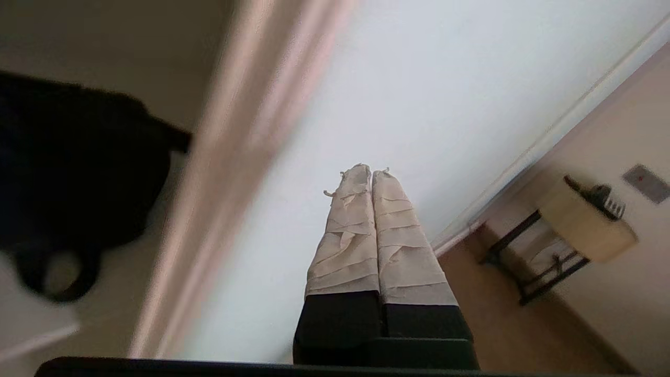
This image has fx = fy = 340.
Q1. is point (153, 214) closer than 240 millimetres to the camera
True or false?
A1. False.

